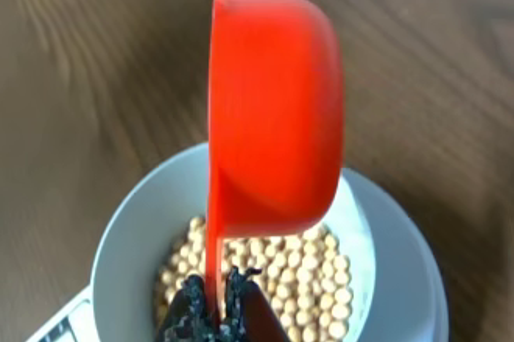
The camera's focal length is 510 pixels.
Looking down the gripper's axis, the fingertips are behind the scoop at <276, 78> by 25mm.
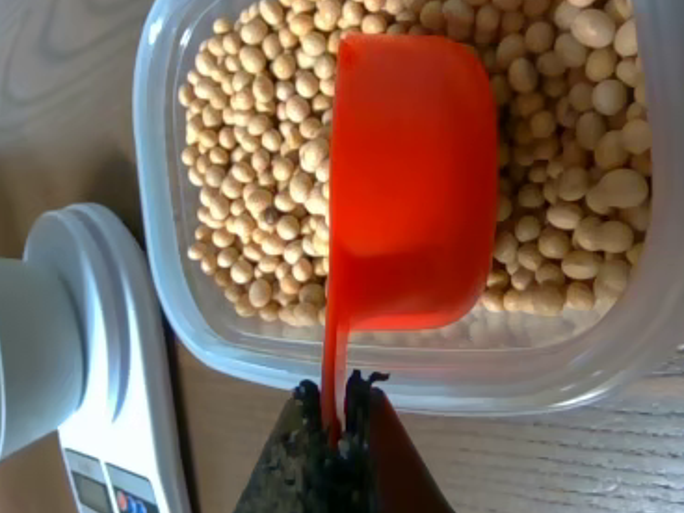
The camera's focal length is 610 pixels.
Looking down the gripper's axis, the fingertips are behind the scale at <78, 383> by 196mm.
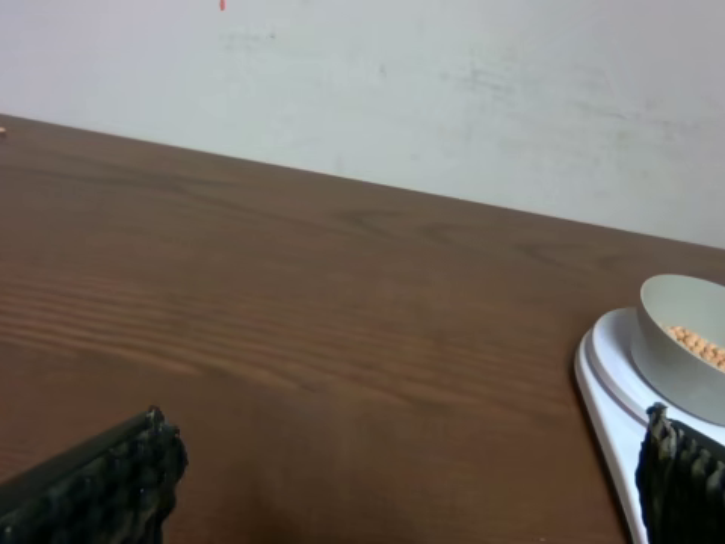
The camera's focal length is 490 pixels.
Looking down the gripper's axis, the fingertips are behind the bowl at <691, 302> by 255mm.
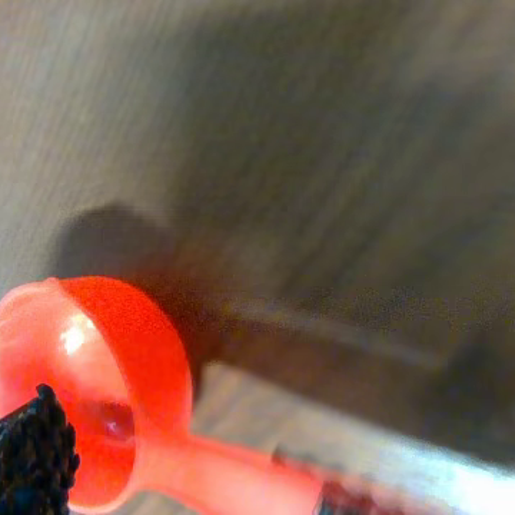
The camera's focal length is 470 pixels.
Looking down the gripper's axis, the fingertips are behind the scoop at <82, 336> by 42mm.
